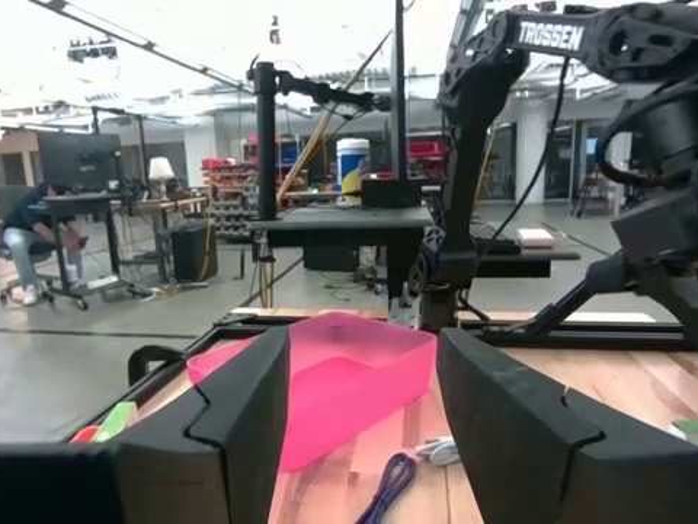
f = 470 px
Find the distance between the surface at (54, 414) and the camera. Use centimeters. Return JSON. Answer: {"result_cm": 199.2}
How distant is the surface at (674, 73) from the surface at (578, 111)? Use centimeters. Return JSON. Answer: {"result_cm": 407.4}
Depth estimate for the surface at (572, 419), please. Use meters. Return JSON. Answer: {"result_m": 0.066}
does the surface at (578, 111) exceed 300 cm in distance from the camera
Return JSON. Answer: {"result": true}
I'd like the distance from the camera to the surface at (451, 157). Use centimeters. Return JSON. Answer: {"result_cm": 58.5}
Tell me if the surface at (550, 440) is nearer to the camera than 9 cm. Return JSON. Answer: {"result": true}
